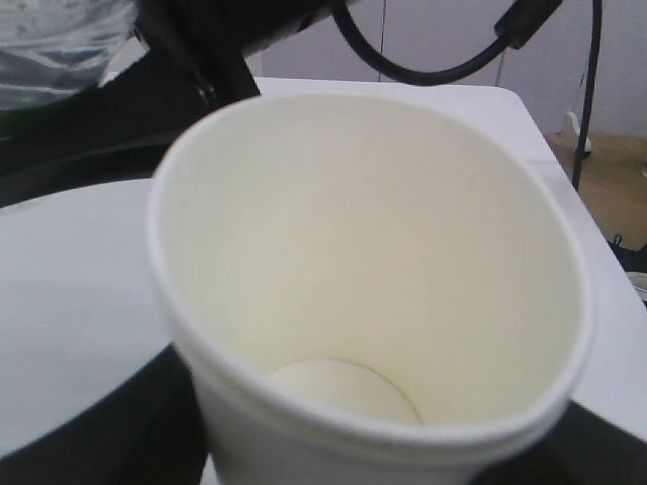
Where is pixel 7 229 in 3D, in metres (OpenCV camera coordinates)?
(-0.198, 0.002, 0.314)

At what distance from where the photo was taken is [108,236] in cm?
30.8

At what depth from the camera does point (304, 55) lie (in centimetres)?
142.4

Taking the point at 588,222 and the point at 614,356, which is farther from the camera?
the point at 588,222

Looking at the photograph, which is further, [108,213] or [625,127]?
[625,127]

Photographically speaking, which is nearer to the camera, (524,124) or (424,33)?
(524,124)

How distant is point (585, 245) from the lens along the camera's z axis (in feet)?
0.982

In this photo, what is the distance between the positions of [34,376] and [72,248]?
95mm

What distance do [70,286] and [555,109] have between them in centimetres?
161.7

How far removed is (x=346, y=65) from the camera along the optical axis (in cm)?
141.3

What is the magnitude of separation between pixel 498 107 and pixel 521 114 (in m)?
0.024

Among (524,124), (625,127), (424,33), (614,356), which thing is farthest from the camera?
(625,127)

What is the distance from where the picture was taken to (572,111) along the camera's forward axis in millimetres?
1576

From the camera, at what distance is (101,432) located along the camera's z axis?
6.9cm

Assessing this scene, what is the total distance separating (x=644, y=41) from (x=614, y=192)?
44.4cm

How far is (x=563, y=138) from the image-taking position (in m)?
1.617

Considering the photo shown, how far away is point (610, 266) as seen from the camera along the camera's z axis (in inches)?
11.17

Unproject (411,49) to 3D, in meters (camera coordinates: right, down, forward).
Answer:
(0.245, -0.490, 1.383)

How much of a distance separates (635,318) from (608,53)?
150.6 cm

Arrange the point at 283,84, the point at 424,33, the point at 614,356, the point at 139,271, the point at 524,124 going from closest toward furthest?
1. the point at 614,356
2. the point at 139,271
3. the point at 524,124
4. the point at 283,84
5. the point at 424,33

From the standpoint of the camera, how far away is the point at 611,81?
152.7 centimetres

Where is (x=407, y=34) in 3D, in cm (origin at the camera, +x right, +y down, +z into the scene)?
(22.9, -52.0, 135.8)

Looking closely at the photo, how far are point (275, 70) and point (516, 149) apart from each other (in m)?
1.173
